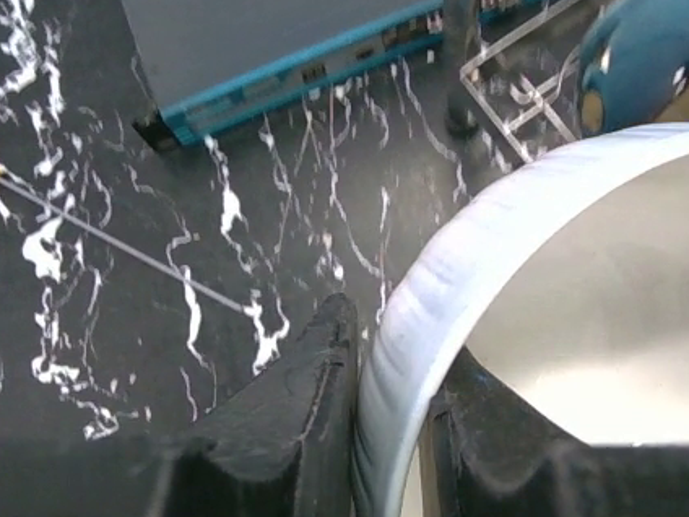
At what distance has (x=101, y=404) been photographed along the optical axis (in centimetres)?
43.5

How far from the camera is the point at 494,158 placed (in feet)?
1.453

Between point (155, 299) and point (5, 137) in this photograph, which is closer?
point (155, 299)

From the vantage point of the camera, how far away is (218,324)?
43.8 cm

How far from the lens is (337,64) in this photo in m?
0.461

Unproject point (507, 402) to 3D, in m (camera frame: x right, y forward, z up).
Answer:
(0.021, 0.091, -0.019)

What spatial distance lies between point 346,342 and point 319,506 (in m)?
0.051

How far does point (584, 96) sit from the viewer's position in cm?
32.7

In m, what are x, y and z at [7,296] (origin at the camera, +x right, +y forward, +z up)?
(-0.214, 0.467, -0.024)

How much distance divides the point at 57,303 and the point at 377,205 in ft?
0.696

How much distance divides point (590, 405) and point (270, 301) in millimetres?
288

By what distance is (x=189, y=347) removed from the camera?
43.6cm

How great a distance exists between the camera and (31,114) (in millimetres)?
508

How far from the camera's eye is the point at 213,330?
43.7 centimetres

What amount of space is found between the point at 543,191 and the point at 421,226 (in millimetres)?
335

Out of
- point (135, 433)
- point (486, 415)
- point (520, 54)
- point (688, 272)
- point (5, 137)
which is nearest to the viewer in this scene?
point (486, 415)

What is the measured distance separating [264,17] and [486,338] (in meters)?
0.352

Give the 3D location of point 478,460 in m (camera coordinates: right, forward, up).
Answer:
(0.013, 0.069, -0.020)

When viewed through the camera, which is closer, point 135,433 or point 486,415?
point 486,415

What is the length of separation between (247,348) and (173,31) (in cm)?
20.9

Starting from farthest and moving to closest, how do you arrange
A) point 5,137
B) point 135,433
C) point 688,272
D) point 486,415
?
point 5,137, point 135,433, point 688,272, point 486,415

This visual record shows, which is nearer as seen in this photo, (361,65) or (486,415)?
(486,415)

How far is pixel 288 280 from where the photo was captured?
17.32 inches
